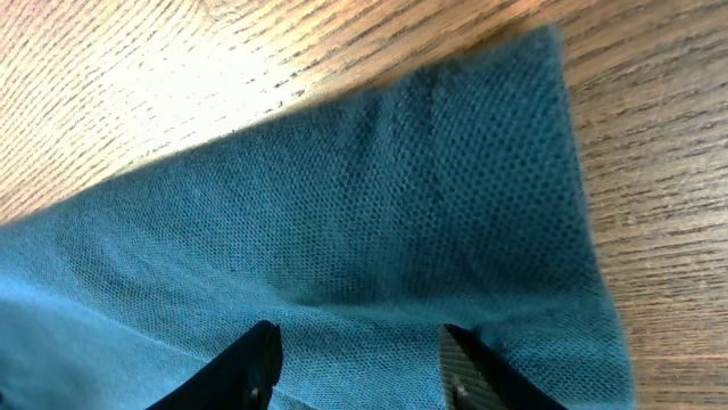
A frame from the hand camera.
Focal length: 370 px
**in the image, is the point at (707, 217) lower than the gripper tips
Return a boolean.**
false

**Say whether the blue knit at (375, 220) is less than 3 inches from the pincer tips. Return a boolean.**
true

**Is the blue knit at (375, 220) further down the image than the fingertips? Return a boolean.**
false

